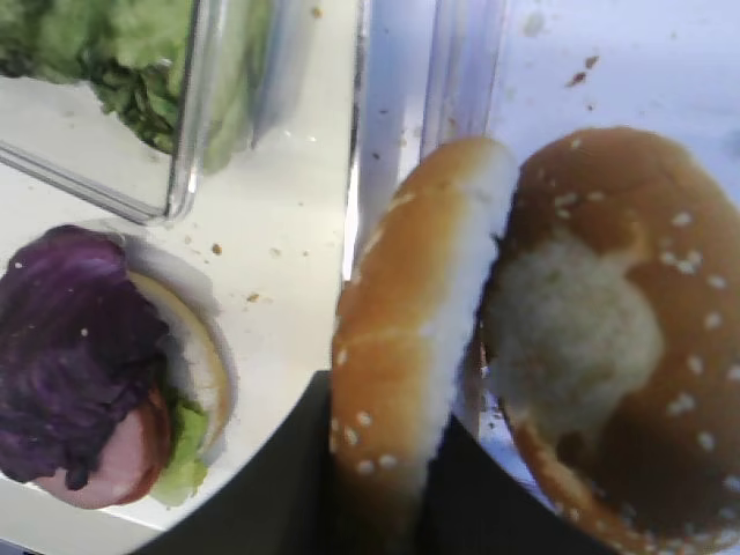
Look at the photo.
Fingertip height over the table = 2.9 inches
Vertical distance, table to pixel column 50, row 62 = 0.7 inches
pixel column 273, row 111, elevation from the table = 0.0 inches
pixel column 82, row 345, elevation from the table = 1.5 inches
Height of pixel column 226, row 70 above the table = 0.9 inches
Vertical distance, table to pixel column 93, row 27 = 0.8 inches
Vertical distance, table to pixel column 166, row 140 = 0.7 inches
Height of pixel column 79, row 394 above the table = 1.7 inches
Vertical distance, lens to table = 6.6 inches
